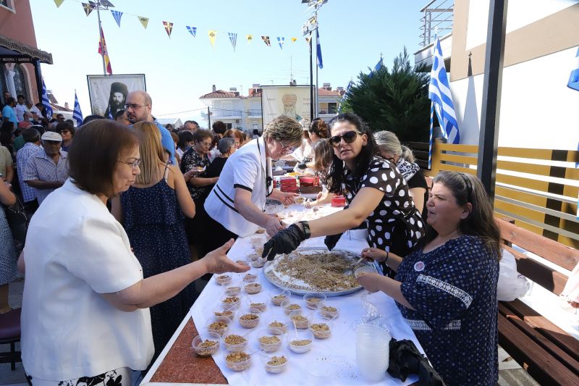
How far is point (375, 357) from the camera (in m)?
1.23
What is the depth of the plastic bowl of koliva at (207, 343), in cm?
140.9
